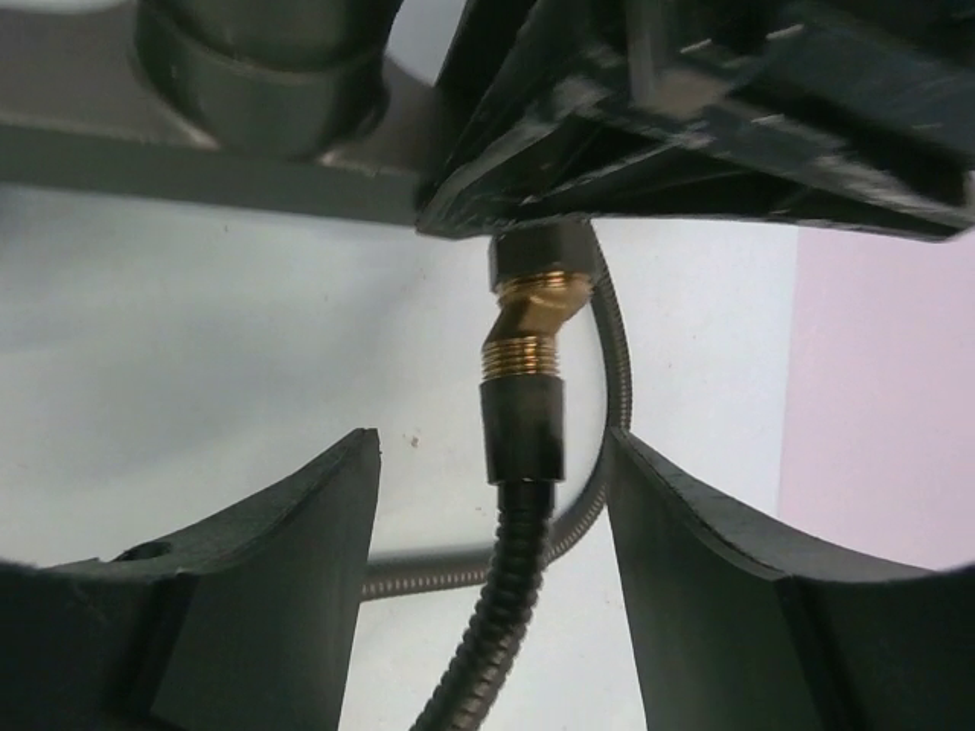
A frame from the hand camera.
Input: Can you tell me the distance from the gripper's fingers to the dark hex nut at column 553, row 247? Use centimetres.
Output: About 5 cm.
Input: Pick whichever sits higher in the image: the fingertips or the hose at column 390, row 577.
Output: The fingertips.
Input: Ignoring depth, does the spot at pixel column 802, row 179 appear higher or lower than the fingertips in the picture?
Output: Higher.
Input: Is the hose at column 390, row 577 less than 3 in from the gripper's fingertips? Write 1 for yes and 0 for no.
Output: 0
